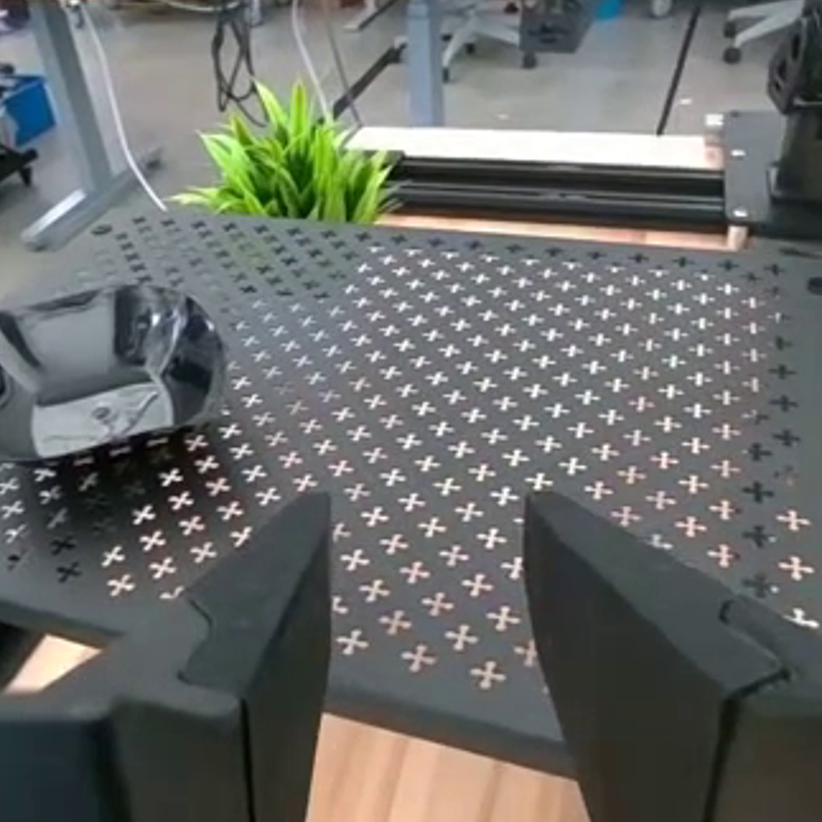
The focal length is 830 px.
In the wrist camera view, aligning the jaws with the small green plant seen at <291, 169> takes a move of 46mm left and 18mm up.
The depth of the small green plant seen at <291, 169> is 431mm.
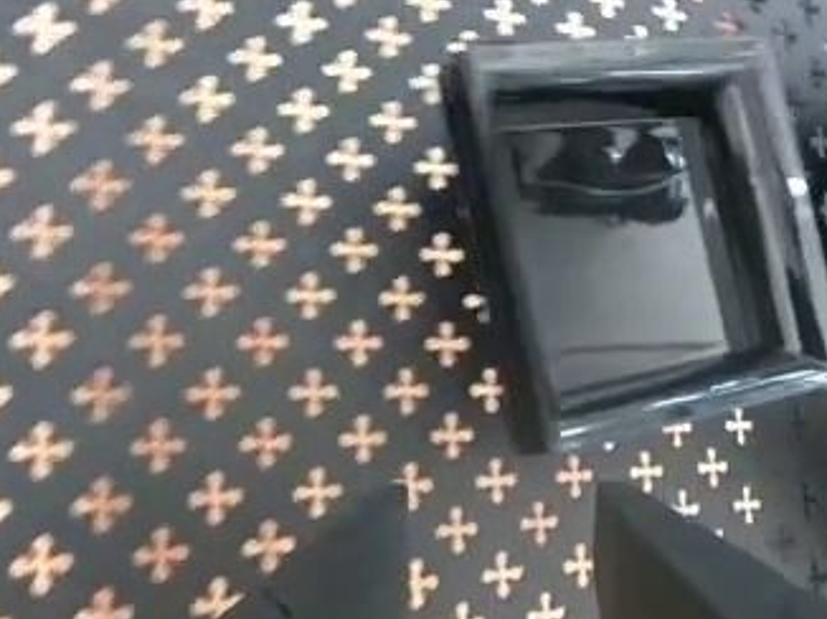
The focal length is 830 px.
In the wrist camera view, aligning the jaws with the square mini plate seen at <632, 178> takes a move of 26mm right and 37mm up.
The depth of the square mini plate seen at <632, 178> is 152mm.
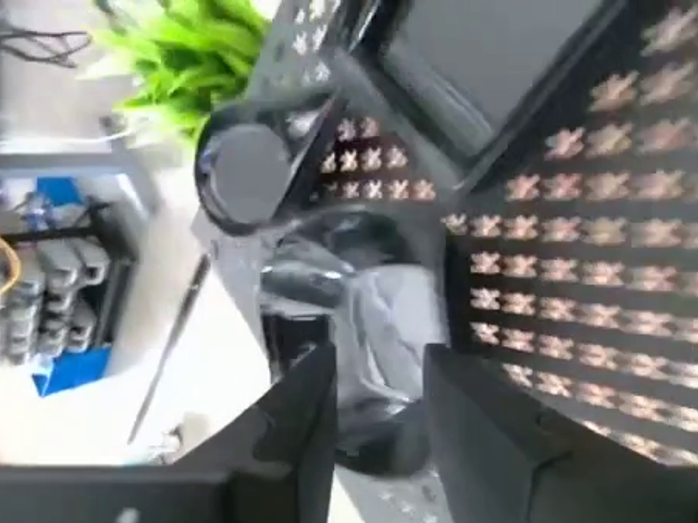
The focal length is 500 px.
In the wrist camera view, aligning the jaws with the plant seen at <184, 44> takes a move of 92mm left and 85mm up.
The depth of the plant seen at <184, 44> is 263mm.
